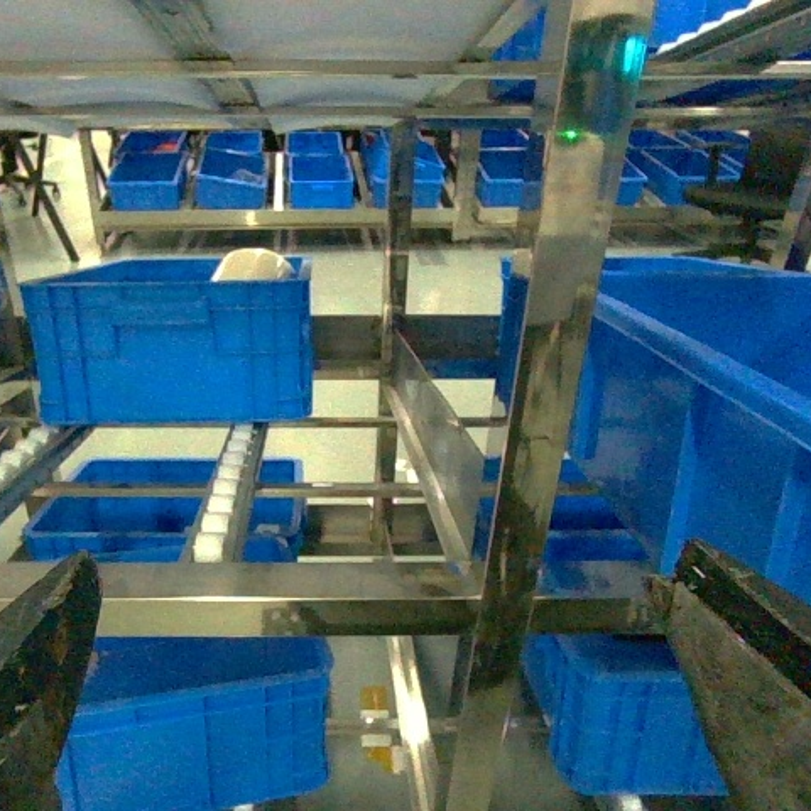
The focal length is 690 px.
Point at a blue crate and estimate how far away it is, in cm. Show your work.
Position in the image: (141, 338)
Endpoints: (35, 343), (310, 338)
Apparent span = √((310 − 35)² + (343 − 338)²) = 275 px
Actual span ≈ 30.4 cm
Depth = focal length × actual span / apparent span = 690 × 30.4 / 275 = 76.3 cm
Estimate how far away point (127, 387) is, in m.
0.771
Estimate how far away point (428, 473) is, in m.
0.753
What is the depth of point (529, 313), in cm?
37.0
